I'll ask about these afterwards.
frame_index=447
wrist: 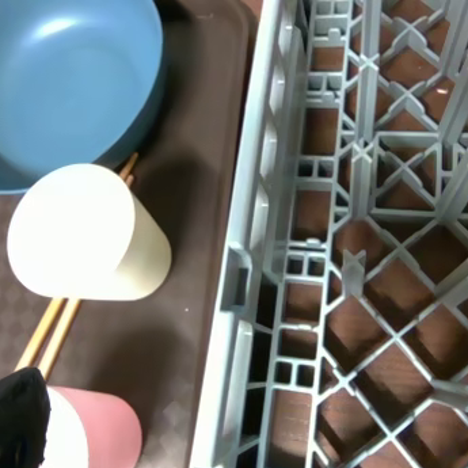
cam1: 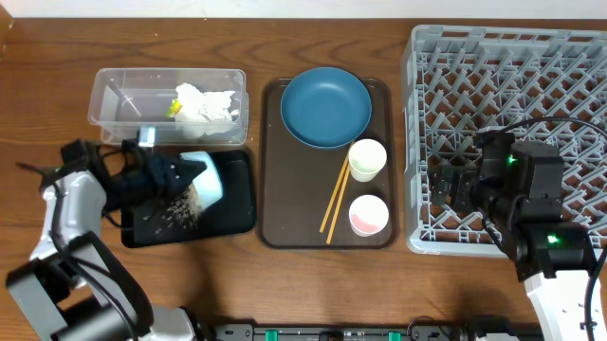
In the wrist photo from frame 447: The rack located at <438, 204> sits 8 inches from the gripper's fingertips.
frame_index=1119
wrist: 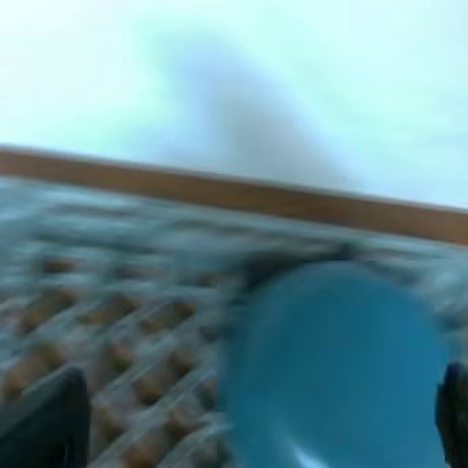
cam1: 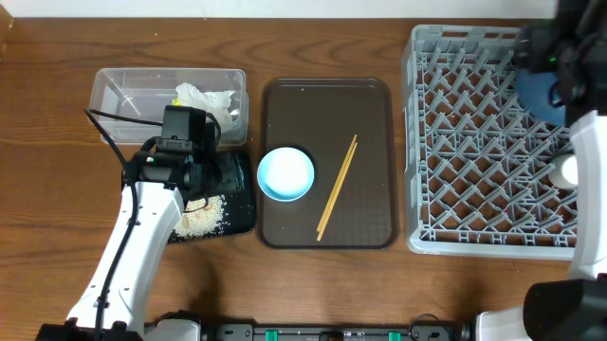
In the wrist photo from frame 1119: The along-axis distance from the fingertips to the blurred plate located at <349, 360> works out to 8 inches.
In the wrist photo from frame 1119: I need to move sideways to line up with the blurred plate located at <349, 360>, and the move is 3 inches to the right.
